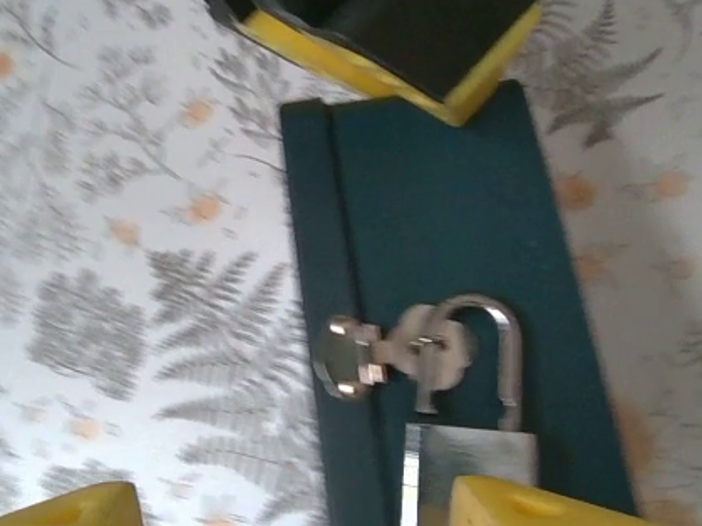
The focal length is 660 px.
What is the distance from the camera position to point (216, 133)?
0.35 metres

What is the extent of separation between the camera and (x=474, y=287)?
18.0 centimetres

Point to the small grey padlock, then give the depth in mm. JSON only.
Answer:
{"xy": [459, 451], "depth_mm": 159}

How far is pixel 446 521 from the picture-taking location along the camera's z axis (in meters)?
0.15

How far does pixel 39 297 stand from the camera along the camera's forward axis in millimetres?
318

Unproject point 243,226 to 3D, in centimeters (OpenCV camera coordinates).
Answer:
(-5.4, -1.8, 32.7)

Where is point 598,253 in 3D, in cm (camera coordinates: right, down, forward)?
(11.4, -0.4, 31.5)

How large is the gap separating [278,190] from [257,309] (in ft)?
0.21

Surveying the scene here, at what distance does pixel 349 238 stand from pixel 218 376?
14.4cm

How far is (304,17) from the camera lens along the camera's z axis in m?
0.14

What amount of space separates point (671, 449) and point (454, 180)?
172mm

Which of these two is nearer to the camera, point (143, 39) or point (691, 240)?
point (691, 240)

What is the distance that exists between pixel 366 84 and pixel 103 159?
19.5 cm

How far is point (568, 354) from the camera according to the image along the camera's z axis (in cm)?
17.3

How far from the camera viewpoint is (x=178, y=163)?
341 mm

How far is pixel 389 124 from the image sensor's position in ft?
0.65

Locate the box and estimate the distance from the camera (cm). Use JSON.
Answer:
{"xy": [453, 228], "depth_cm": 18.6}

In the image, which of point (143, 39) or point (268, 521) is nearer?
point (268, 521)

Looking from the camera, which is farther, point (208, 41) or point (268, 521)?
point (208, 41)
